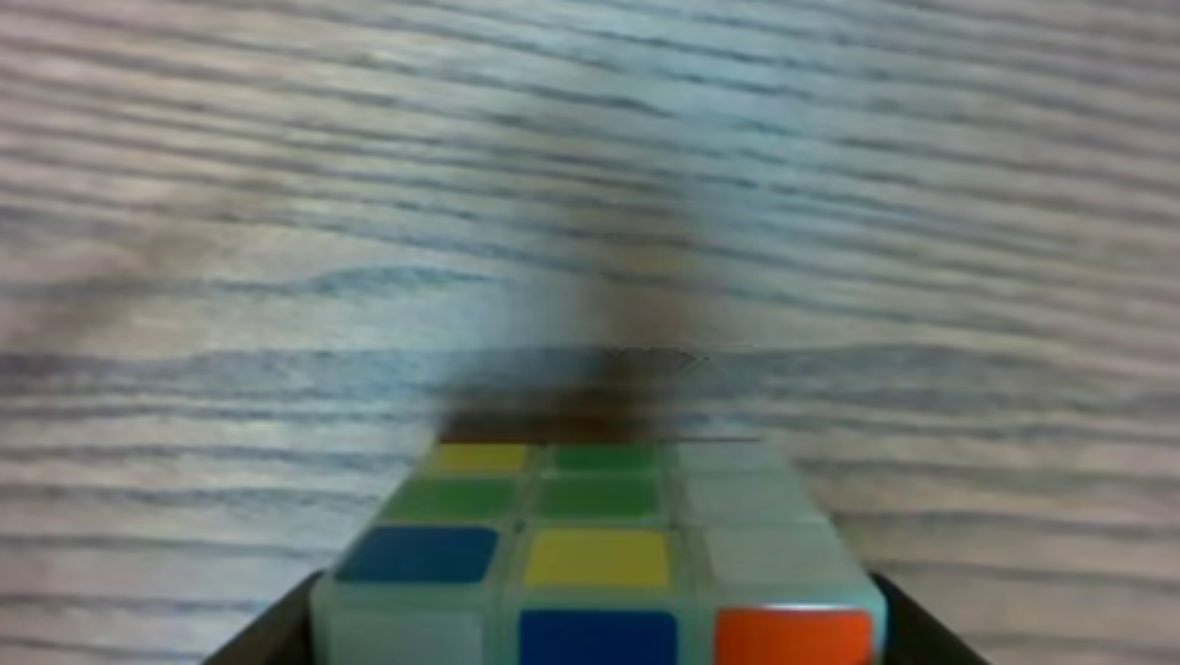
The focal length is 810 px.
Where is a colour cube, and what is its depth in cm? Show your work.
Pixel: (603, 604)
Edges: (313, 607), (883, 607)
Span in pixels = 883 - 313 = 570 px
Actual span ~ 5.4 cm
Distance from the camera = focal length * actual span / span in pixels = 810 * 5.4 / 570 = 7.7 cm
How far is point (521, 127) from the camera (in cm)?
12.9
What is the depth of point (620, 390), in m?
0.133
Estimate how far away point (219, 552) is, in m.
0.137
